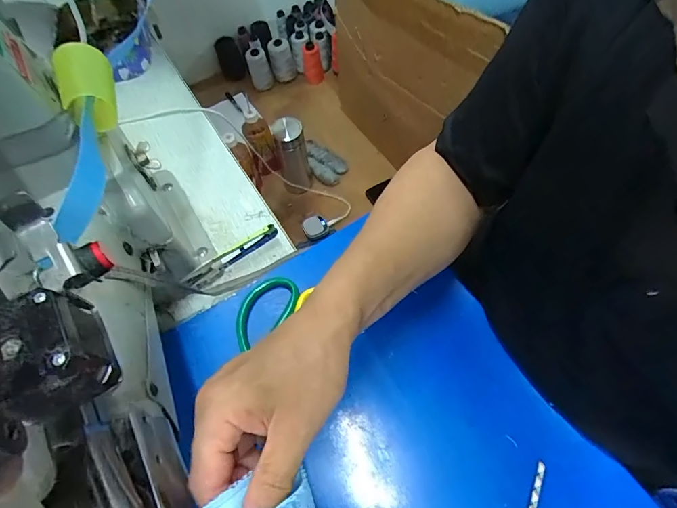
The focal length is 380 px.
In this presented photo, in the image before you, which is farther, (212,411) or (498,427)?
(498,427)

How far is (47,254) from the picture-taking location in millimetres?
180

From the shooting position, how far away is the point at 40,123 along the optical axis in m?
0.264

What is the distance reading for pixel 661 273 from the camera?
12.39 inches

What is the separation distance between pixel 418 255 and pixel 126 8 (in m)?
0.699

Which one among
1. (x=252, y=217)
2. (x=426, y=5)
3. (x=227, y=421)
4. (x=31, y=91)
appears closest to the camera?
(x=227, y=421)

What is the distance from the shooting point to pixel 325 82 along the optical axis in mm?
1131

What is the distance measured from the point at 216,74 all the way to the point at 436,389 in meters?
1.171

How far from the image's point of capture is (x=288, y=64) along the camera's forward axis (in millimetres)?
1102

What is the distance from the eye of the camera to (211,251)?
0.458 m

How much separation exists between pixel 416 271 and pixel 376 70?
59.6cm

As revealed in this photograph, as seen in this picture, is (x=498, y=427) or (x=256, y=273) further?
(x=256, y=273)

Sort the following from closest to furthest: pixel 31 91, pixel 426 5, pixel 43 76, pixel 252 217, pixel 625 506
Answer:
pixel 31 91 < pixel 43 76 < pixel 625 506 < pixel 252 217 < pixel 426 5

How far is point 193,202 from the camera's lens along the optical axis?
49.7cm

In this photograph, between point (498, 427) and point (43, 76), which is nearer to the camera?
point (43, 76)

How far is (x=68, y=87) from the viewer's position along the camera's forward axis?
0.330 metres

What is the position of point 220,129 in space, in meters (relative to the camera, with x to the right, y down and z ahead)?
(-0.256, -0.271, 0.830)

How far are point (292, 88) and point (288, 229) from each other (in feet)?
1.562

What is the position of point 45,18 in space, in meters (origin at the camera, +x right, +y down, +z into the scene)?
(-0.506, -0.406, 0.661)

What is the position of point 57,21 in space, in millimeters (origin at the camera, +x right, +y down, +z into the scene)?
(-474, -392, 645)

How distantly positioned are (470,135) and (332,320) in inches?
8.14

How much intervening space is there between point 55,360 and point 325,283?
0.505ft

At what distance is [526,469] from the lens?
350mm
